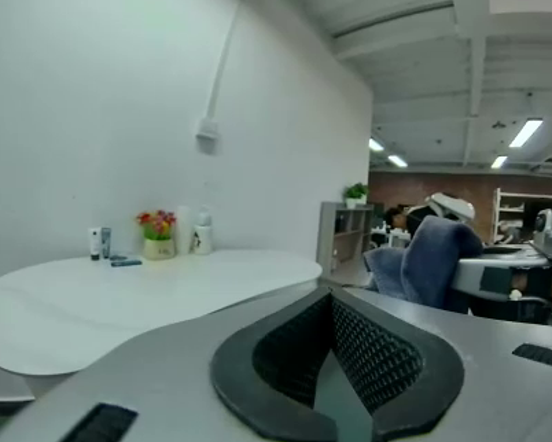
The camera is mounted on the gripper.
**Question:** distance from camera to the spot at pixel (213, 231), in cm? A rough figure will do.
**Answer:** 110 cm

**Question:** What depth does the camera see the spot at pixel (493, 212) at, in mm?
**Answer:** 3358 mm

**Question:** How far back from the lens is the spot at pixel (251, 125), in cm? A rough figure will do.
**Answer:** 113 cm

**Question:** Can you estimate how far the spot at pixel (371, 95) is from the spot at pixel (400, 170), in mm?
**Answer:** 3104 mm

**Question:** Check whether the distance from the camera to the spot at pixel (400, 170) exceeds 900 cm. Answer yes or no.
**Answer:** no

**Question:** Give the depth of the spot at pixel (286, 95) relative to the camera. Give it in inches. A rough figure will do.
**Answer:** 49 in

